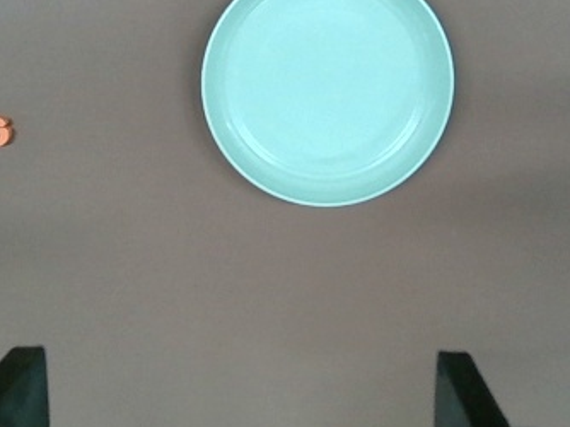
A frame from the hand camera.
For alignment with the blue plate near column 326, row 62, would you move the gripper left or right?
right
Does the TCP fall short of the blue plate after 560 millimetres along its heading? Answer yes or no.
no
up or down, gripper frame, gripper line to the blue plate, how far
Measure in mm.
up 67
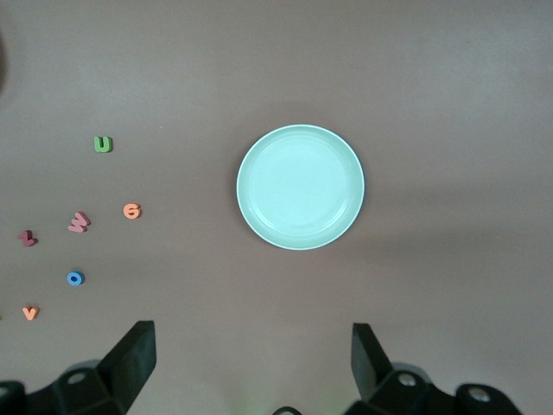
For alignment with the blue plate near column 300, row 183, would you move the gripper left or right?
right
Does the TCP fall short of the blue plate after 700 millimetres along its heading? Answer yes or no.
no
up or down, gripper frame, gripper line to the blue plate, how far
Measure in mm.
up 56
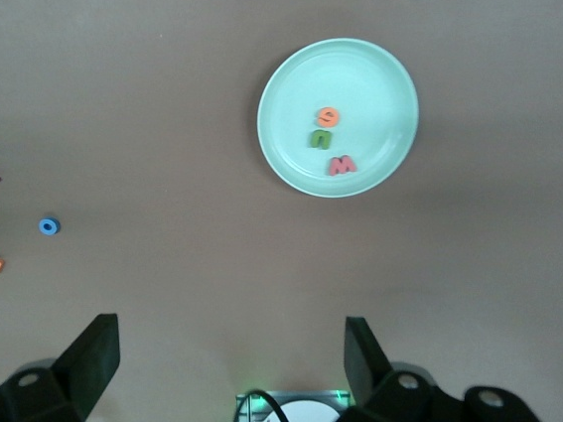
For alignment with the blue plate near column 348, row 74, would you move the gripper left or right?
right
Does the TCP fall short of the blue plate after 200 millimetres along its heading? Answer yes or no.
yes
up or down, gripper frame, gripper line to the blue plate, how far
Measure in mm.
up 159
